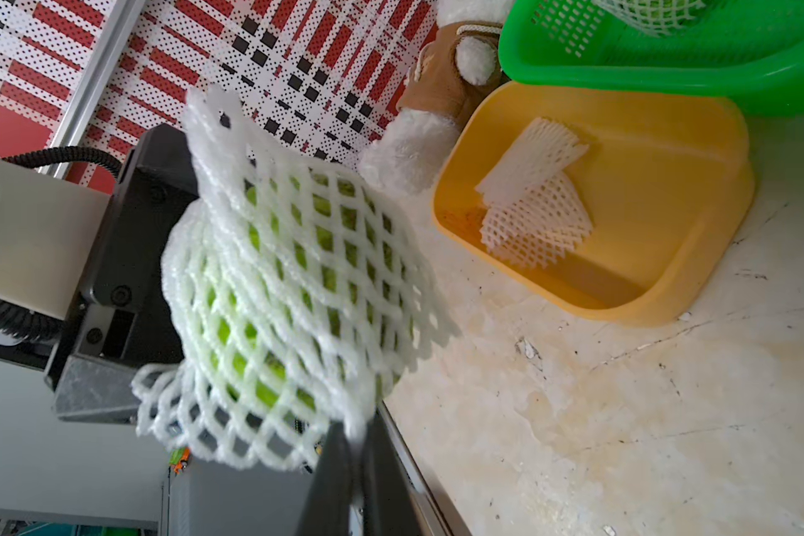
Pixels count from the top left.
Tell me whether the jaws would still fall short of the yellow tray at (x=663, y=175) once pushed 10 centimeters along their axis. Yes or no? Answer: Yes
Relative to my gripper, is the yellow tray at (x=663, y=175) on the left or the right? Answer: right
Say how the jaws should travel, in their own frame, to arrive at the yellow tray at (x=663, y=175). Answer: 24.8 centimeters to the right, then 3.8 centimeters down, then 25.2 centimeters forward
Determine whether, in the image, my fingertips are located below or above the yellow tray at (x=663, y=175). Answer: Below
